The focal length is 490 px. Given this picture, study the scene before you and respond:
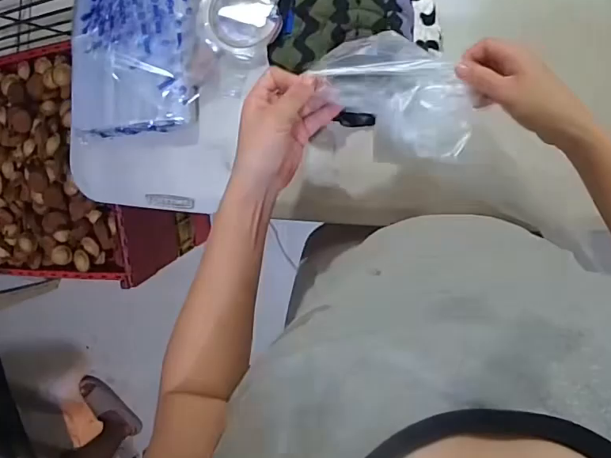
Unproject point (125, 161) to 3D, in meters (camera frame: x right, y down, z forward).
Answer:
(-0.214, -0.072, 0.543)

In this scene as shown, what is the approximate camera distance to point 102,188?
0.554m

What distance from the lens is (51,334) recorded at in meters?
1.473

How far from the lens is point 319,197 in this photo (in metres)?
0.529

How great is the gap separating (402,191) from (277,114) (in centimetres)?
17.3

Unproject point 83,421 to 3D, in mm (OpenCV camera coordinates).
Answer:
(-806, 695, 1504)

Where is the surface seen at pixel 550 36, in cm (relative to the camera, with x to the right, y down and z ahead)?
(27.2, -21.4, 46.4)

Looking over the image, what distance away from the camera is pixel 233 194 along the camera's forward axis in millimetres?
405

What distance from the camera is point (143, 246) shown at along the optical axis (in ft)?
2.853

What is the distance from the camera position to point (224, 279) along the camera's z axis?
0.397 meters

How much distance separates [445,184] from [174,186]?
0.302 metres

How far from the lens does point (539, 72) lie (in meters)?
0.335

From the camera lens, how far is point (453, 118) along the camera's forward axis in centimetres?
38.8

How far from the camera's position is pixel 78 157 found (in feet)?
1.806
